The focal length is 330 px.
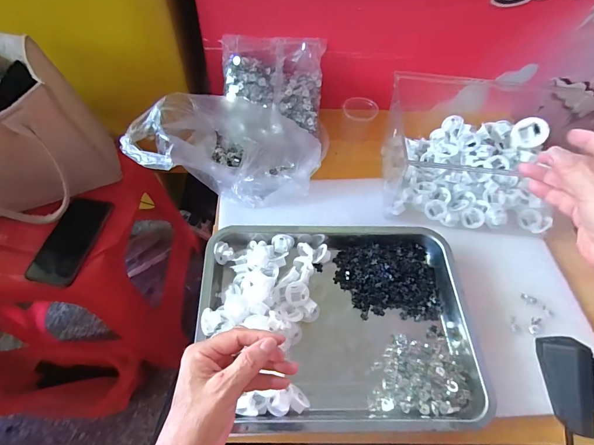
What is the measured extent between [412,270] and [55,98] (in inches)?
23.98

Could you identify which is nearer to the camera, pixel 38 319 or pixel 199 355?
pixel 199 355

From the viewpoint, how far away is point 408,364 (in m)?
0.447

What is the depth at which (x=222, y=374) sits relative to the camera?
284 millimetres

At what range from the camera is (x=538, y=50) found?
658 mm

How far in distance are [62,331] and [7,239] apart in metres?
0.661

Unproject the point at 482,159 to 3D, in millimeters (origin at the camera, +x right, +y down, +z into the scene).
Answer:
(322, -109, 588)

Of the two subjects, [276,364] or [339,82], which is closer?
[276,364]

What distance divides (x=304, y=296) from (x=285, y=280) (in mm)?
37

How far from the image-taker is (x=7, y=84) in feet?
1.958

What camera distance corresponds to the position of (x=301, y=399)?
41.0cm

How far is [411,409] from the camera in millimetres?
413

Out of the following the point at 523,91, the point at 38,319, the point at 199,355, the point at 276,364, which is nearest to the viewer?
the point at 199,355

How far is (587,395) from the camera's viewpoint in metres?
0.280

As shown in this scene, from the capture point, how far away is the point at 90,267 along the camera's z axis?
58.0 cm

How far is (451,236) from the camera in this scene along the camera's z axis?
1.985 feet

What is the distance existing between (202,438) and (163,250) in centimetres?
117.4

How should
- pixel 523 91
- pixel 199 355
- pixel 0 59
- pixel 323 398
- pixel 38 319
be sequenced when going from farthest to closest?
pixel 38 319 > pixel 523 91 > pixel 0 59 > pixel 323 398 > pixel 199 355

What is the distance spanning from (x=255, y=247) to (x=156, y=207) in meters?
0.665

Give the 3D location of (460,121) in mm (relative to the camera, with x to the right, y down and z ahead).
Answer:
(293, -181, 607)

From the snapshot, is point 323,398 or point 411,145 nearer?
point 323,398

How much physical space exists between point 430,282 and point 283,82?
0.446 m

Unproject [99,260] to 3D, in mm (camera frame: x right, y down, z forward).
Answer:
(-369, 70, 586)
